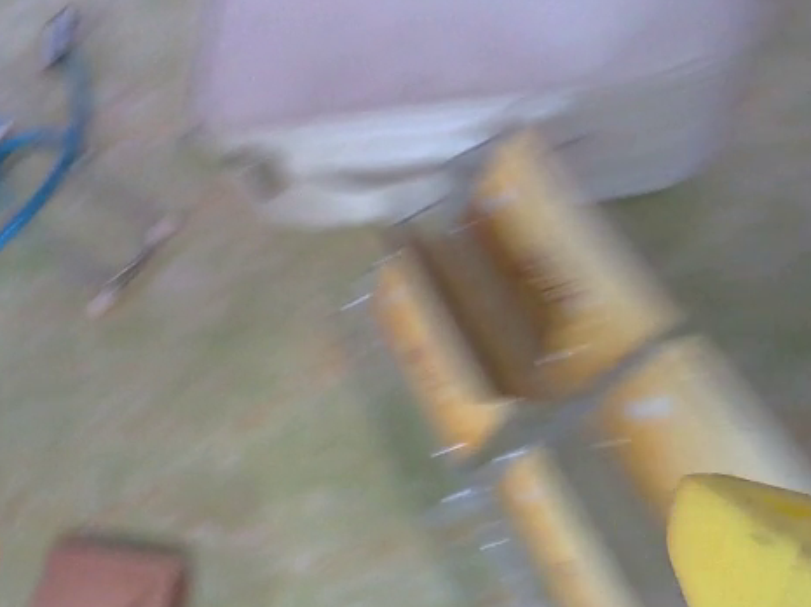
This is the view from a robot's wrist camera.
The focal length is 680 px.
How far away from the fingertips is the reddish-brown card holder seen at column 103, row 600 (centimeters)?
28.3 cm
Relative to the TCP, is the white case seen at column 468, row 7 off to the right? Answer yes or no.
yes
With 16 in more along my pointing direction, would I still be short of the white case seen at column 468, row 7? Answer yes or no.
no
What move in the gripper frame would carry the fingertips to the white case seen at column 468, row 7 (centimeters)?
6.7 cm right, then 4.4 cm up, then 25.5 cm forward
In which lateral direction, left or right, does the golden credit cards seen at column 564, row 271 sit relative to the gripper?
right
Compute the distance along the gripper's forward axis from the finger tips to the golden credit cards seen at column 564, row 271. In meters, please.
0.140 m
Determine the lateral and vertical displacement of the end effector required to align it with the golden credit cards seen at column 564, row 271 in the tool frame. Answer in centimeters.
8.3 cm right, then 3.1 cm down
